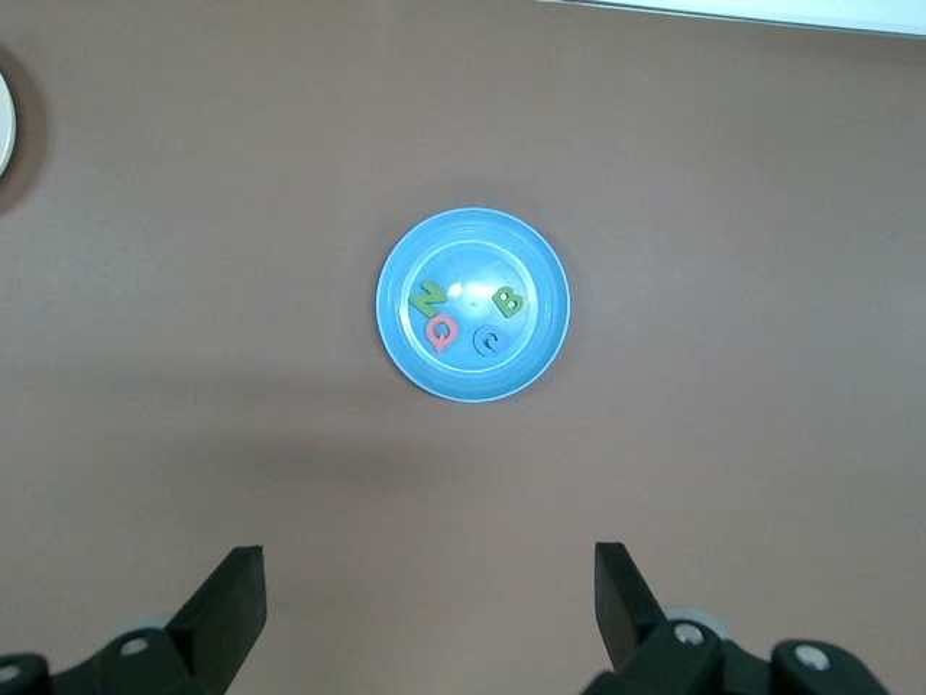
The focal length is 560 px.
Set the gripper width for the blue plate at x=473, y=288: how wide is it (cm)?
Just about 19.7cm.
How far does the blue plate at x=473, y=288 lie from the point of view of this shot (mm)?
Close to 587mm.
